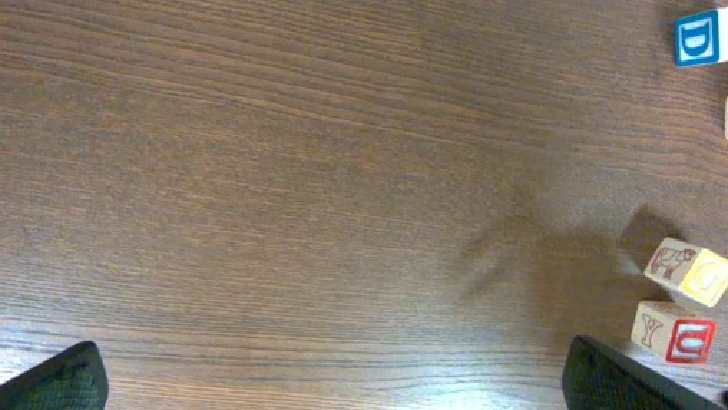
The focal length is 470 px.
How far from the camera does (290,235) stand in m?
0.286

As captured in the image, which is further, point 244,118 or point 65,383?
point 244,118

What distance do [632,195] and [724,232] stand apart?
0.079m

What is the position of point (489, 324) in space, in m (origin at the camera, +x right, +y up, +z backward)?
(0.084, -0.081, -0.319)

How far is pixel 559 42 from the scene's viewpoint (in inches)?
11.58

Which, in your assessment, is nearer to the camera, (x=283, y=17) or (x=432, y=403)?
(x=283, y=17)

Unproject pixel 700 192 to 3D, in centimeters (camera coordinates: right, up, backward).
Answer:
(23.0, 0.8, -32.9)

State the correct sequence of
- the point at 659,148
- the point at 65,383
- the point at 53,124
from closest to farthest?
the point at 65,383 → the point at 53,124 → the point at 659,148

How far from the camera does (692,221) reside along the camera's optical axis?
0.331m

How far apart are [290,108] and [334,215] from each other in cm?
7.0

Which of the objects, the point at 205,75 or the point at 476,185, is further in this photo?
the point at 476,185

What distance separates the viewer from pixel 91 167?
259 mm

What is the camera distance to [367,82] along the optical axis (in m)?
0.278

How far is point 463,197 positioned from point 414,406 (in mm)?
147

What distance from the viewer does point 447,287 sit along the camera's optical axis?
12.17 inches

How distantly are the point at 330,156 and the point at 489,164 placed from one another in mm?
101

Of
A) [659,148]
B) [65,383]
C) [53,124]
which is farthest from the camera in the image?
[659,148]

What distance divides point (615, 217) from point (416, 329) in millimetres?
154

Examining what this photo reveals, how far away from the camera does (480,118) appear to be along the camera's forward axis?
0.294 meters

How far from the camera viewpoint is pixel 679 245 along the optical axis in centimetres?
31.5

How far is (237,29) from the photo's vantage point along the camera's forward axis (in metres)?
0.261

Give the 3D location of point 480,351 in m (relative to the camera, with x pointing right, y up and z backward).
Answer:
(0.079, -0.100, -0.321)

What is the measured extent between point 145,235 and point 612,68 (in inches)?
12.18
